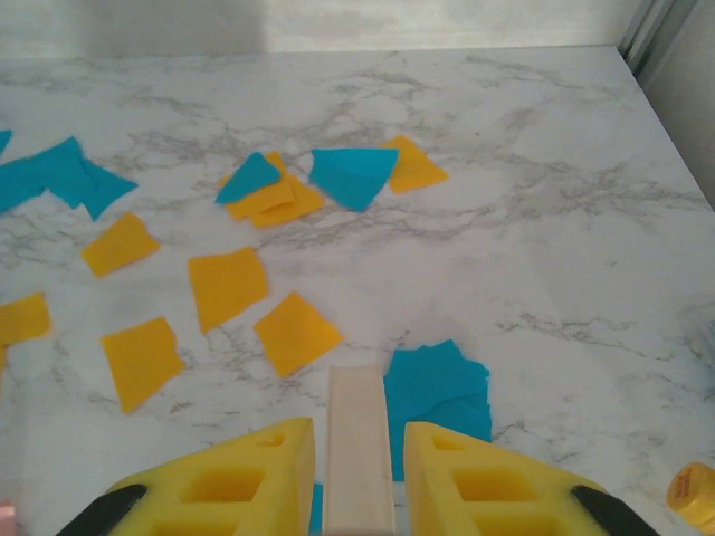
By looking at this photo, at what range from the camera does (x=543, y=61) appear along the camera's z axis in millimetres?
478

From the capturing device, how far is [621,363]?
0.969 ft

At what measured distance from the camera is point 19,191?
15.02 inches

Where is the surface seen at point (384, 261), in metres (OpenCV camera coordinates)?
(0.021, -0.008, 0.340)

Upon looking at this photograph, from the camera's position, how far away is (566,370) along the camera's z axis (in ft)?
0.963

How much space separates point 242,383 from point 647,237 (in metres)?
0.331

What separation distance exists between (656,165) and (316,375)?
0.355 meters

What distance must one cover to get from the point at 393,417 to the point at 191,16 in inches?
17.43

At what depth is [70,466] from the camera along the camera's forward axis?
263 mm

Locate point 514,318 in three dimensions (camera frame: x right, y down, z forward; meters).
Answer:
(0.112, 0.034, 0.314)

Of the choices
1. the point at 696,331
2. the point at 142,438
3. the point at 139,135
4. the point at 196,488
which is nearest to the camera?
the point at 196,488

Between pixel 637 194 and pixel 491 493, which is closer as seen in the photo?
pixel 491 493

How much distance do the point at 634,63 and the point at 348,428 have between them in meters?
0.565

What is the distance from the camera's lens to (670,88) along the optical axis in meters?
0.449

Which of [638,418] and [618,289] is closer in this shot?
[638,418]

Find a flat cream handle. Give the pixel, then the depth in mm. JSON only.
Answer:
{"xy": [358, 431], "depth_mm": 90}

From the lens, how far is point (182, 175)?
39.0 centimetres

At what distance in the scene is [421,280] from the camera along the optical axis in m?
0.331
